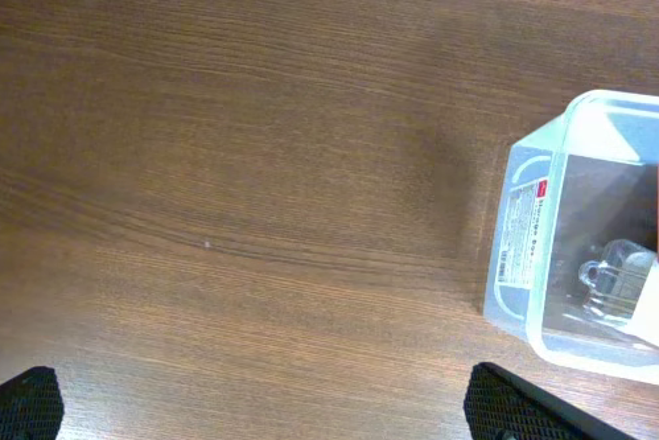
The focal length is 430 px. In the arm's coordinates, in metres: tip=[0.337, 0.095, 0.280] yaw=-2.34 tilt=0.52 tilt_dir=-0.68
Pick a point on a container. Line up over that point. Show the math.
Container: pixel (575, 230)
Spot straight below the gripper: (282, 292)
Error right in the image ≈ 0.258 m
Error up in the image ≈ 0.057 m
Image right, in the arm's axes = (cos(yaw), sin(yaw)) = (cos(-2.34), sin(-2.34)) = (-0.696, -0.718)
Image up, in the arm's axes = (-sin(yaw), cos(yaw)) = (0.718, -0.696)
Move = error right * image right + error up * image up = 0.258 * (-0.696, -0.718) + 0.057 * (0.718, -0.696) = (-0.139, -0.225) m
Goal = tip + move = (0.337, 0.095) + (-0.139, -0.225) = (0.198, -0.130) m
Length of the move = sqrt((-0.139)^2 + (-0.225)^2) = 0.264 m
Lined up to begin with (within 0.02 m)? 0.264 >= 0.02, so no
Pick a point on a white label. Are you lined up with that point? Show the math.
White label: pixel (524, 204)
Spot straight below the gripper: (282, 292)
Error right in the image ≈ 0.181 m
Error up in the image ≈ 0.072 m
Image right, in the arm's axes = (cos(yaw), sin(yaw)) = (cos(-2.34), sin(-2.34)) = (-0.696, -0.718)
Image up, in the arm's axes = (-sin(yaw), cos(yaw)) = (0.718, -0.696)
Move = error right * image right + error up * image up = 0.181 * (-0.696, -0.718) + 0.072 * (0.718, -0.696) = (-0.074, -0.180) m
Goal = tip + move = (0.337, 0.095) + (-0.074, -0.180) = (0.263, -0.085) m
Length of the move = sqrt((-0.074)^2 + (-0.180)^2) = 0.195 m
Lined up (within 0.02 m)? 0.195 >= 0.02, so no
